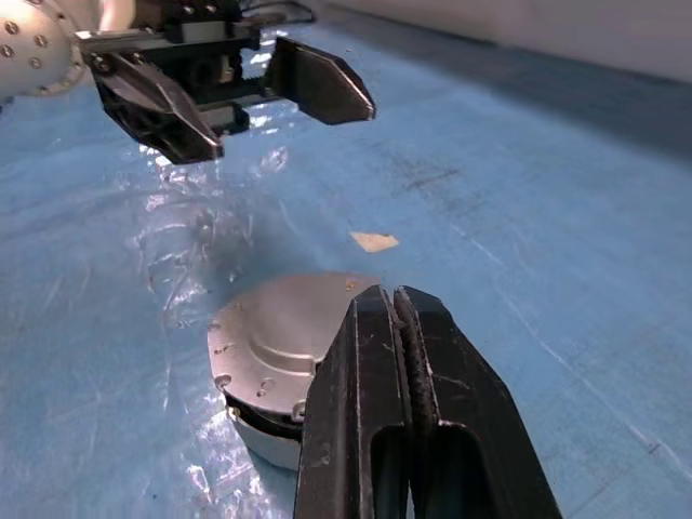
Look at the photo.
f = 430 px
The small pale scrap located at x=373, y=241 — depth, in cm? 30.9
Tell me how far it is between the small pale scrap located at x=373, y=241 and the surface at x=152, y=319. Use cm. 15.5
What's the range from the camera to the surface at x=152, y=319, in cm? 26.3
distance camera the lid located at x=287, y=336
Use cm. 18.8
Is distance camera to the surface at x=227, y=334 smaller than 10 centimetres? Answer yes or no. No
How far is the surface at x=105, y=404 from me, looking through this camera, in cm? 21.7
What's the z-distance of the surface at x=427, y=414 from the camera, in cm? 6.2
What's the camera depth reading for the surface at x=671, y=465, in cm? 17.9
